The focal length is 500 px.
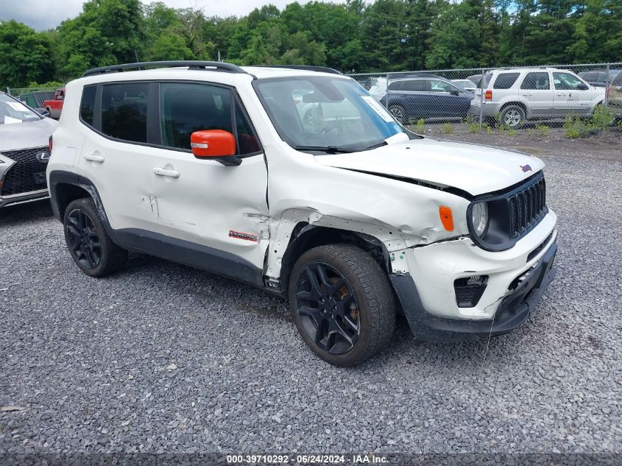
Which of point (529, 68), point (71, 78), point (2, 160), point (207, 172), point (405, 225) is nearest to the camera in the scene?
point (405, 225)

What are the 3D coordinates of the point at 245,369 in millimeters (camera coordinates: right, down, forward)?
(-426, 886, 3266)

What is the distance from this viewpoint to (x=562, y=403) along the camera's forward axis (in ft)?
9.16

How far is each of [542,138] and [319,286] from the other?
37.6 ft

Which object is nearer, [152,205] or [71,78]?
[152,205]

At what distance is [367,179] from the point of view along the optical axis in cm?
291

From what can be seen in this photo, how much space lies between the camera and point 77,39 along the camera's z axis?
170ft

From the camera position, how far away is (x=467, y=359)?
3.27 meters

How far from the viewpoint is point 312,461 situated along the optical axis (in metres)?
2.50

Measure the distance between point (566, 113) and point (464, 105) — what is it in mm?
2772

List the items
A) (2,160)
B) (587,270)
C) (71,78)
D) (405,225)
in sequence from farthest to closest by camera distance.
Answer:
(71,78) > (2,160) > (587,270) > (405,225)

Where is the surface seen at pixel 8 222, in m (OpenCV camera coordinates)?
(-4.29, -0.15, 7.11)

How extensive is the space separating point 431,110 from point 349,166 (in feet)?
43.2

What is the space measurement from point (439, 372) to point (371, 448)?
32.1 inches

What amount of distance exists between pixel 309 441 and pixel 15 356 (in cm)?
228

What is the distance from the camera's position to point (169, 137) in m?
3.92

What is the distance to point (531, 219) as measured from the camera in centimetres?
327

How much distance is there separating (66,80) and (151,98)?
58.6 metres

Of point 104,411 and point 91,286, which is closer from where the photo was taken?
point 104,411

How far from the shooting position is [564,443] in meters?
2.50

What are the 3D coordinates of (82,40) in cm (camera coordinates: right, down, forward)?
(-2340, -1978, 5150)

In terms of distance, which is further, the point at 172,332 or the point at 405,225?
the point at 172,332

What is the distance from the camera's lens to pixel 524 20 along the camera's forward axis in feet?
162
